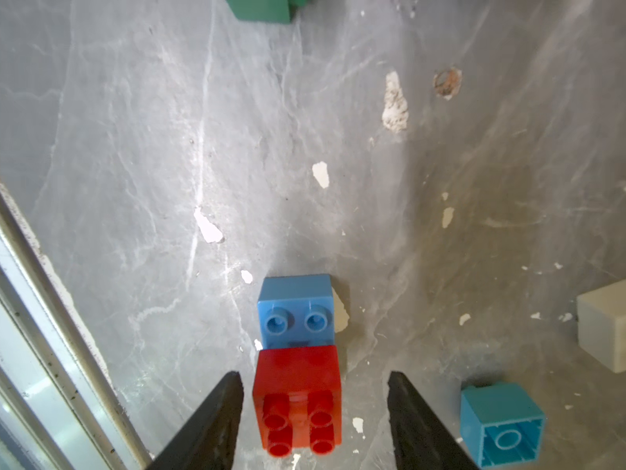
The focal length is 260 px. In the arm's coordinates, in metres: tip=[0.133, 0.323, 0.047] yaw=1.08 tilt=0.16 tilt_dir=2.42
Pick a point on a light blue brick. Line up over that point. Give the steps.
Light blue brick: at (294, 314)
Going straight down, the gripper lands at: (311, 376)
Gap right in the image: about -0.007 m
Gap up in the image: about 0.015 m
Image right, in the arm's axes = (cos(yaw), sin(yaw)) = (cos(1.08), sin(1.08)) = (0.471, 0.882)
Image up, in the arm's axes = (-sin(yaw), cos(yaw)) = (-0.882, 0.471)
Move = gap right * image right + gap up * image up = -0.007 * (0.471, 0.882) + 0.015 * (-0.882, 0.471) = (-0.017, 0.001) m
Goal = tip + move = (0.133, 0.323) + (-0.017, 0.001) = (0.116, 0.324) m
Distance to move = sqrt((-0.017)^2 + 0.001^2) = 0.017 m
Lined up before the move (within 0.02 m)? 0.017 < 0.02, so yes
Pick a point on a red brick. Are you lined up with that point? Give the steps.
Red brick: at (298, 390)
Going straight down, the gripper lands at: (311, 376)
Gap right in the image: about -0.004 m
Gap up in the image: about -0.002 m
Image right, in the arm's axes = (cos(yaw), sin(yaw)) = (cos(1.08), sin(1.08)) = (0.471, 0.882)
Image up, in the arm's axes = (-sin(yaw), cos(yaw)) = (-0.882, 0.471)
Move = gap right * image right + gap up * image up = -0.004 * (0.471, 0.882) + (-0.002) * (-0.882, 0.471) = (0.000, -0.004) m
Goal = tip + move = (0.133, 0.323) + (0.000, -0.004) = (0.133, 0.319) m
Distance to move = sqrt(0.000^2 + (-0.004)^2) = 0.004 m
Lined up (within 0.02 m)? 0.004 < 0.02, so yes
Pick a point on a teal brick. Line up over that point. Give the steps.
Teal brick: at (504, 423)
Going straight down, the gripper lands at: (311, 376)
Gap right in the image: about 0.098 m
Gap up in the image: about -0.046 m
Image right, in the arm's axes = (cos(yaw), sin(yaw)) = (cos(1.08), sin(1.08)) = (0.471, 0.882)
Image up, in the arm's axes = (-sin(yaw), cos(yaw)) = (-0.882, 0.471)
Move = gap right * image right + gap up * image up = 0.098 * (0.471, 0.882) + (-0.046) * (-0.882, 0.471) = (0.087, 0.065) m
Goal = tip + move = (0.133, 0.323) + (0.087, 0.065) = (0.220, 0.388) m
Distance to move = sqrt(0.087^2 + 0.065^2) = 0.109 m
Lined up before the move (within 0.02 m)? 0.109 >= 0.02, so no
